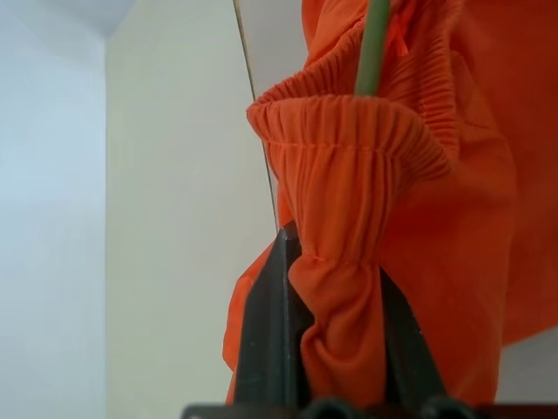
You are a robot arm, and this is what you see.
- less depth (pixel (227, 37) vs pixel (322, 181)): pixel (322, 181)
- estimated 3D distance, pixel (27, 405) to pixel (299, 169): 22.8 inches
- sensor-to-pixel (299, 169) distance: 2.5 inches
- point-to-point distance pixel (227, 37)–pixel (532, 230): 16.5 inches
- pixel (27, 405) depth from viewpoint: 17.7 inches
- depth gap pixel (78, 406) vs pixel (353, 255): 16.8 inches
